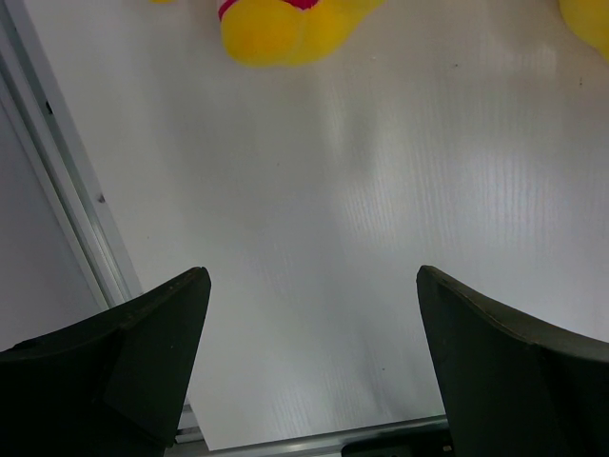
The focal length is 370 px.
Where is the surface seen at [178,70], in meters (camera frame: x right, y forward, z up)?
(-0.088, 0.249, 0.107)

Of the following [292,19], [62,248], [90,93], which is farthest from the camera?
[62,248]

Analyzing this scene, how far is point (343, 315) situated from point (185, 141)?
185mm

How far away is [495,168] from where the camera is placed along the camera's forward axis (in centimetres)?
26.8

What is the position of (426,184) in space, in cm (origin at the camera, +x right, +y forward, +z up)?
(8.6, 27.3, 3.3)

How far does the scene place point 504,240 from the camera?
0.287 m

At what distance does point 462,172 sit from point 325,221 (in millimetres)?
106

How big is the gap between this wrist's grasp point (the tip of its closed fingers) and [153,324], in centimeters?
6.6

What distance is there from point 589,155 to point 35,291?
0.433m

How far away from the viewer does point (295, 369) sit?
0.330 metres

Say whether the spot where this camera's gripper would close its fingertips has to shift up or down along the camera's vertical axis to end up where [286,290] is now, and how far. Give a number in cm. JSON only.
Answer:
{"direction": "down", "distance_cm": 3.1}

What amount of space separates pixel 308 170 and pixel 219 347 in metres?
0.174

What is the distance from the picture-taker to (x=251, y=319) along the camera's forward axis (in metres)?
0.313

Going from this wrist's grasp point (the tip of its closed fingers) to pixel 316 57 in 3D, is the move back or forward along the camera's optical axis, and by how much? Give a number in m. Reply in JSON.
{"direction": "forward", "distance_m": 0.068}

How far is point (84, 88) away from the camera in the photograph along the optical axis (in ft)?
0.832

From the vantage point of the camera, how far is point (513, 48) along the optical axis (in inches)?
9.51

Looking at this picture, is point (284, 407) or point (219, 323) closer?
point (219, 323)

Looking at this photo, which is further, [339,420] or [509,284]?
[339,420]

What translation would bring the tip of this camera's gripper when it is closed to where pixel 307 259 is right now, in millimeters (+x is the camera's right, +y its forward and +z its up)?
(-2, 145, -5)

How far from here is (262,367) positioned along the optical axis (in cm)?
33.0

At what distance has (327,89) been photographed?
0.252 m

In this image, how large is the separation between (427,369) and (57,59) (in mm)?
373

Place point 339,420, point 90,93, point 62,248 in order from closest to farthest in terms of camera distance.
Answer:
point 90,93 → point 62,248 → point 339,420

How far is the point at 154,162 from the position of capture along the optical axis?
10.63 inches

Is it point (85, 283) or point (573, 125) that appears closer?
point (573, 125)

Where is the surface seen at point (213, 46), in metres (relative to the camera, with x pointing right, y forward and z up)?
(-0.063, 0.244, 0.121)

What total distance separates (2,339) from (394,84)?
1.079 feet
